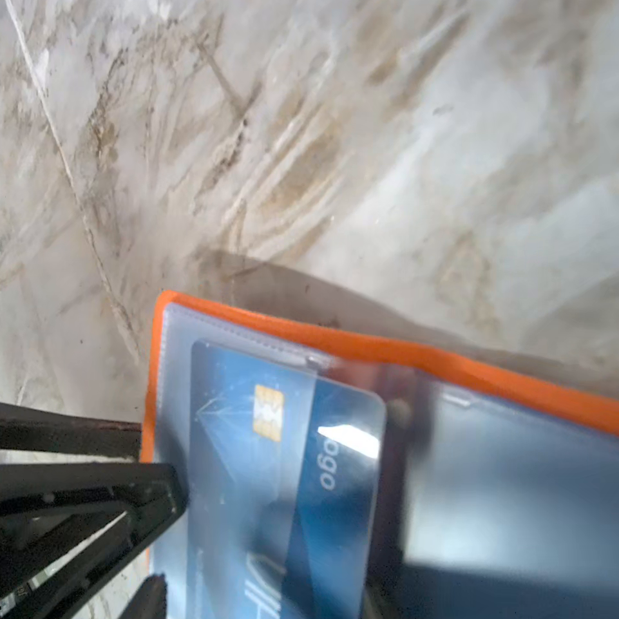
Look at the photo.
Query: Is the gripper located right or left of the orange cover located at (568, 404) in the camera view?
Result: left
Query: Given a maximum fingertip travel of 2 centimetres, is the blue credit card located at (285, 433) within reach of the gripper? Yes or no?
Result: no
